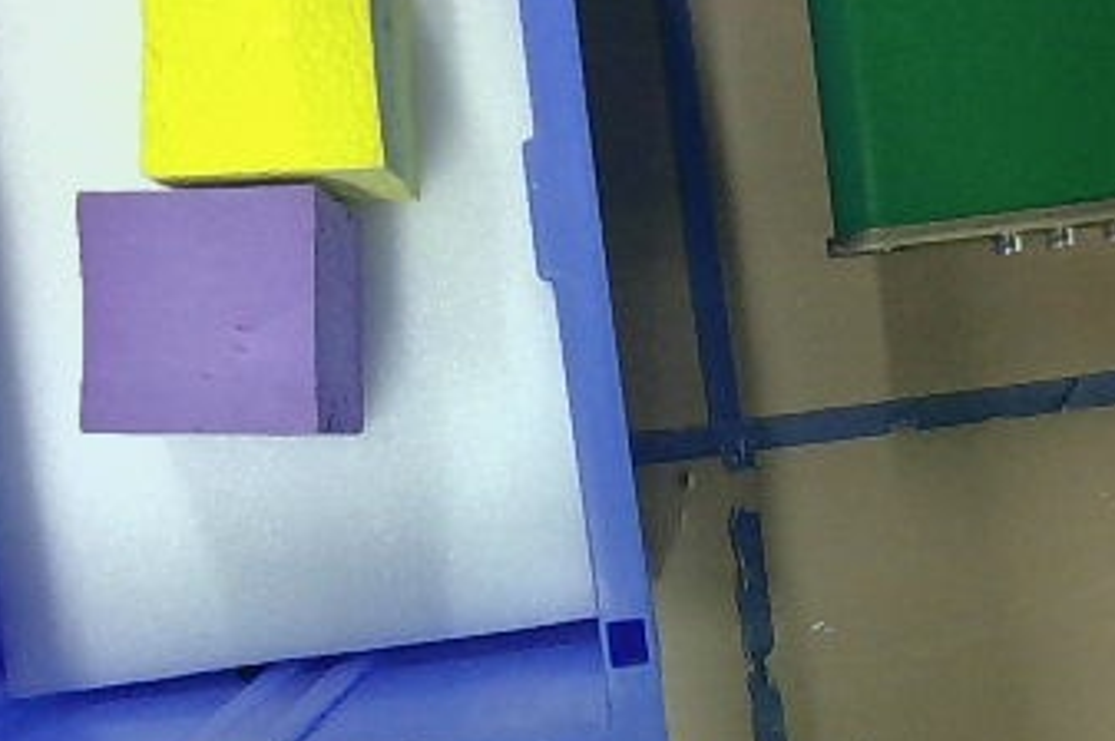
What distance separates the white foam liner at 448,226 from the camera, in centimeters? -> 43.5
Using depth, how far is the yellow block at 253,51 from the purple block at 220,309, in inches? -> 2.5
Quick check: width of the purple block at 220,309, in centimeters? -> 7.3
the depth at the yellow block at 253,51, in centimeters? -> 36.9
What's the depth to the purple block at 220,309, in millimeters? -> 372
